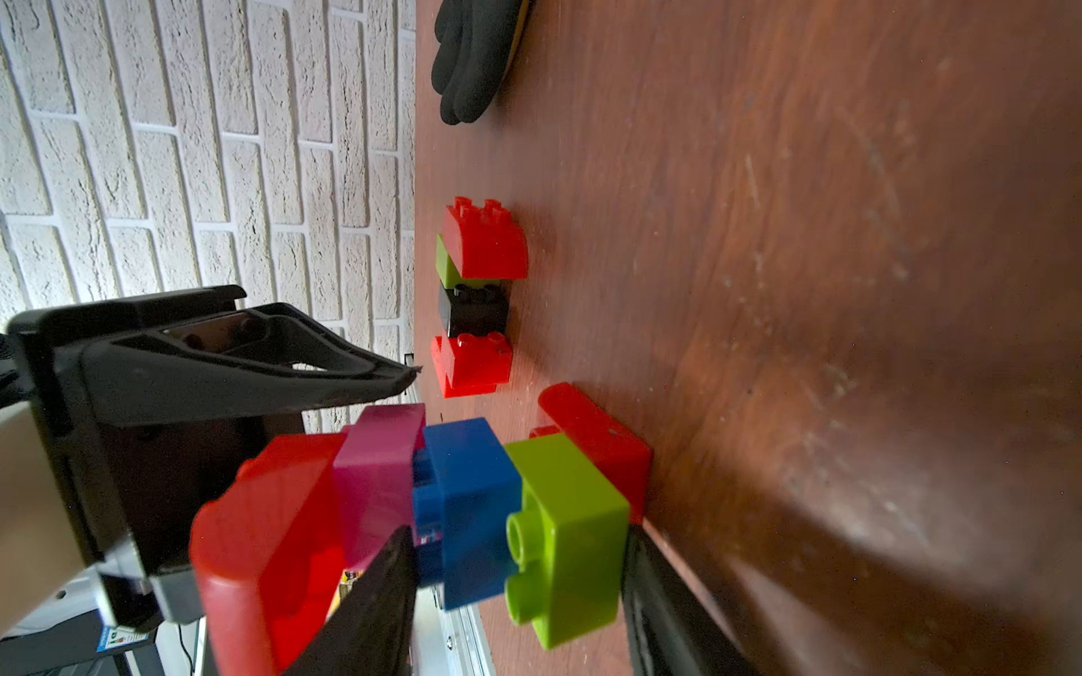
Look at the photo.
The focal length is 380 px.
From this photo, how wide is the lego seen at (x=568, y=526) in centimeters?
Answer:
2.6 centimeters.
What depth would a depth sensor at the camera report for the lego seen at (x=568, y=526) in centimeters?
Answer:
7.7 centimeters.
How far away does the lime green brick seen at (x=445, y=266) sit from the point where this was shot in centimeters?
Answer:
20.0 centimeters.
